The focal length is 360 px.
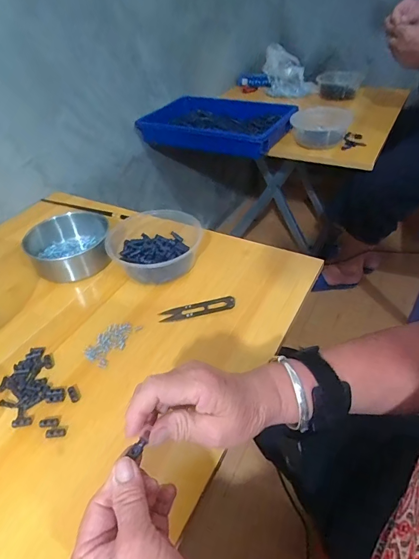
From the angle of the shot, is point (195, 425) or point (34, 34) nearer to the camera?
point (195, 425)

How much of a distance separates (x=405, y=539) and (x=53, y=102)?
773 millimetres

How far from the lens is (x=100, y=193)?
0.834 m

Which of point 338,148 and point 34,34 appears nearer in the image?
point 34,34

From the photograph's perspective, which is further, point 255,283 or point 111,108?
point 111,108

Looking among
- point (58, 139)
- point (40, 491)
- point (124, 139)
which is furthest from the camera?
point (124, 139)

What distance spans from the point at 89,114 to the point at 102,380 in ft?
1.905

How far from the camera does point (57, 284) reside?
21.35 inches

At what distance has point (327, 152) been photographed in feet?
2.521

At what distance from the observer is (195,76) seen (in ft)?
3.473

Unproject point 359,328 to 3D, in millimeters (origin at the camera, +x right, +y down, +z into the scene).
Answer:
(447, 146, 1078)

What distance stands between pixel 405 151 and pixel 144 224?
1.897 feet

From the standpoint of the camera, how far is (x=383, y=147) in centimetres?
78.7

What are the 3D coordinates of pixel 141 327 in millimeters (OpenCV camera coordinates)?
(-88, 63, 467)

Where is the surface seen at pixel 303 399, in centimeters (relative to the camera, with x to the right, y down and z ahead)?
(7.5, 9.7, 29.1)

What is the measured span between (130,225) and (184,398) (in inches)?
16.01

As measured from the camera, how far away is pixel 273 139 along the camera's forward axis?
78.0 centimetres

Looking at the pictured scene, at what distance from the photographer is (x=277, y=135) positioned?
77.1cm

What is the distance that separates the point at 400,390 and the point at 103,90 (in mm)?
764

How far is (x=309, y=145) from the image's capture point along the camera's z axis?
30.44 inches

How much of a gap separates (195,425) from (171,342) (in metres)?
0.185

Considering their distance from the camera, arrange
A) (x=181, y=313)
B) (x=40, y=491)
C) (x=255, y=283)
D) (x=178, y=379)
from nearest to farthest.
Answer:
(x=178, y=379) → (x=40, y=491) → (x=181, y=313) → (x=255, y=283)

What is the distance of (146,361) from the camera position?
0.424m
